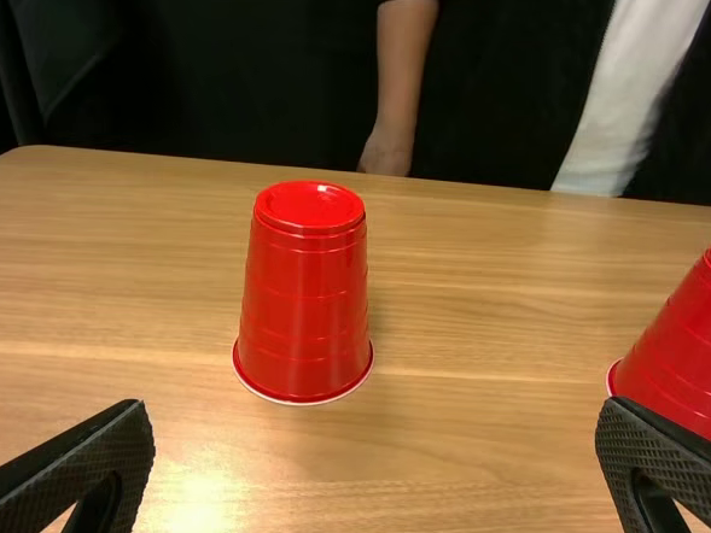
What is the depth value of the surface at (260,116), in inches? 25.3 in
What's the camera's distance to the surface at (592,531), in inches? 9.2 in
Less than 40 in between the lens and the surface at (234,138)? Yes
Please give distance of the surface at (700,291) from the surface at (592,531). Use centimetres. 14.5 cm
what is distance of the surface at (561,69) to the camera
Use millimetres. 580 mm
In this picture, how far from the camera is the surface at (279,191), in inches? 10.8 in
